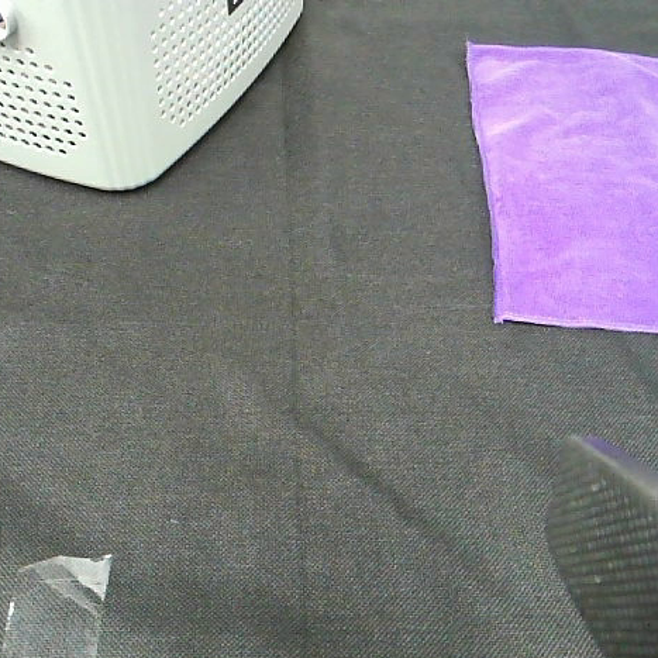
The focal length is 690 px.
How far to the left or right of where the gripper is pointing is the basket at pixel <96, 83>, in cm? left: 11
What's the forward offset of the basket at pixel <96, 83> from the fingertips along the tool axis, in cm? 35
